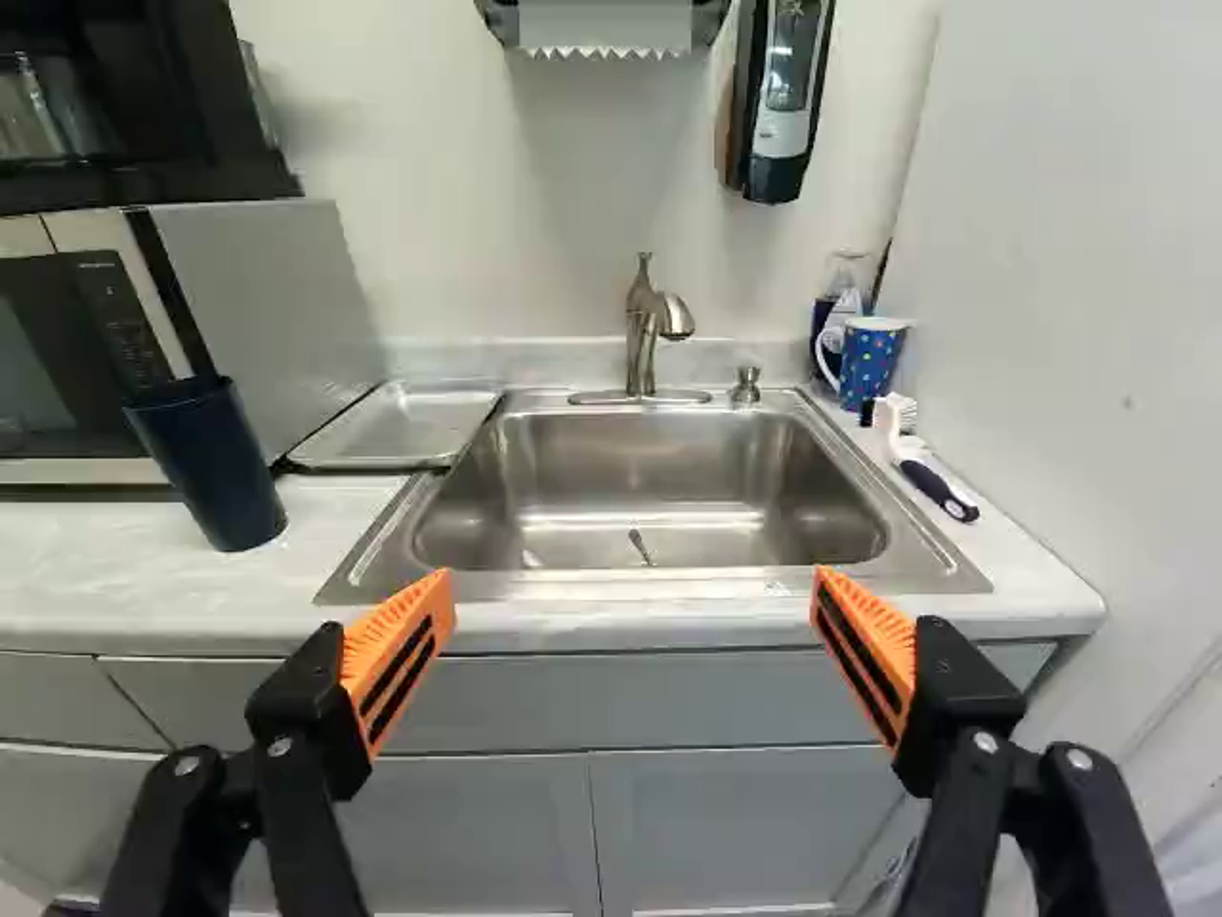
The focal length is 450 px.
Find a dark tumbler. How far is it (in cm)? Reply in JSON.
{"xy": [188, 421], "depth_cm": 38.5}
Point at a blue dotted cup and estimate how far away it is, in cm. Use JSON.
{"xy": [871, 348], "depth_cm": 67.1}
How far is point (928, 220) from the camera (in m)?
0.623
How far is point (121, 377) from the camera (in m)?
0.447
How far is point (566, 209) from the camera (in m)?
0.736
